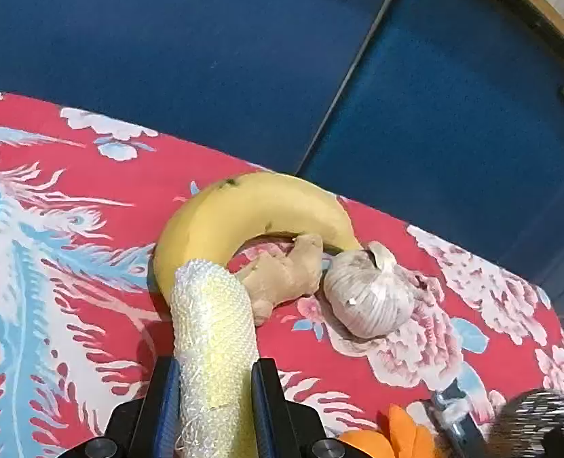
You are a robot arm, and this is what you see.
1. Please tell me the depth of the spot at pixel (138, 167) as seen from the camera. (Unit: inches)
about 10.1 in
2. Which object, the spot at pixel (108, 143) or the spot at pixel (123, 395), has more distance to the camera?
the spot at pixel (108, 143)
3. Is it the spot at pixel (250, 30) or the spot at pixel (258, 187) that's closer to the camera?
the spot at pixel (258, 187)
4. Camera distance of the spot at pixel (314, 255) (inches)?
about 9.2 in
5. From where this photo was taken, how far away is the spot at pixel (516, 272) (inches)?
about 30.3 in
